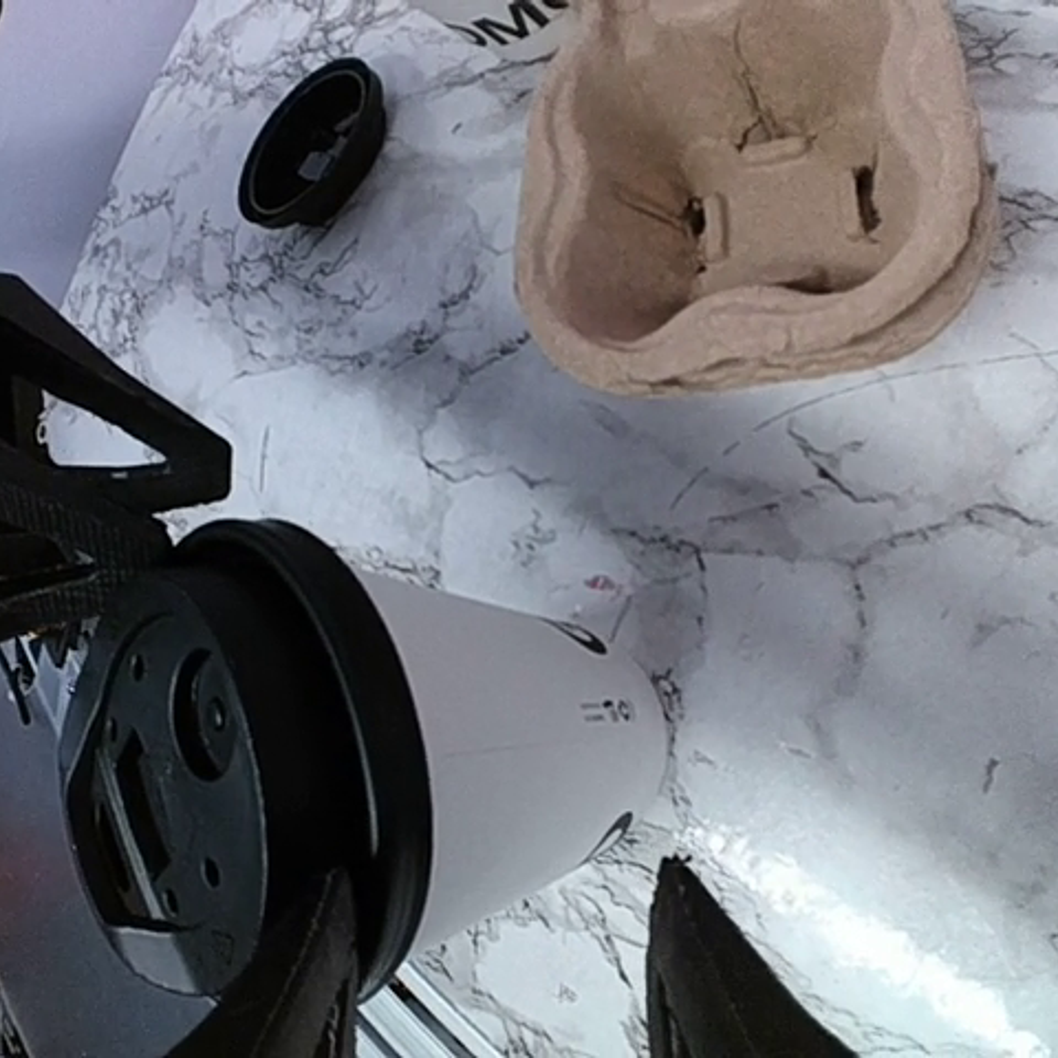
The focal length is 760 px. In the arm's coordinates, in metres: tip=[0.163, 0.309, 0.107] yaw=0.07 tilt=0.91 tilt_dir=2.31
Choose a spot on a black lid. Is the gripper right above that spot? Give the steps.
Black lid: at (307, 177)
Spot straight below the gripper: (752, 802)
Error right in the image ≈ -0.178 m
Error up in the image ≈ 0.257 m
Image right, in the arm's axes = (cos(yaw), sin(yaw)) = (cos(0.07), sin(0.07)) = (0.998, 0.070)
Image up, in the arm's axes = (-sin(yaw), cos(yaw)) = (-0.070, 0.998)
Move = error right × image right + error up × image up = -0.178 × (0.998, 0.070) + 0.257 × (-0.070, 0.998) = (-0.196, 0.244) m
New position = tip + move = (0.163, 0.309) + (-0.196, 0.244) = (-0.033, 0.553) m
Distance to move = √((-0.196)² + 0.244²) = 0.313 m
Lined up (within 0.02 m)? 0.313 ≥ 0.02, so no
